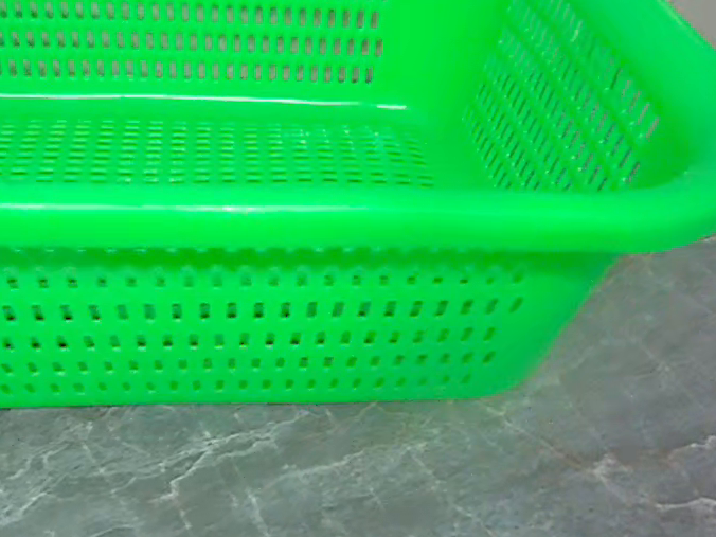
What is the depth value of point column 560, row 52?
28.8 cm.
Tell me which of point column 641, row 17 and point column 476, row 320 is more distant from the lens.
Point column 641, row 17.
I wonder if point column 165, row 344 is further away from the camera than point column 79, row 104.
No.
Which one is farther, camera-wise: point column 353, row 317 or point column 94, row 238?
Point column 353, row 317.
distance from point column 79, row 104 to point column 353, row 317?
21.6 cm.
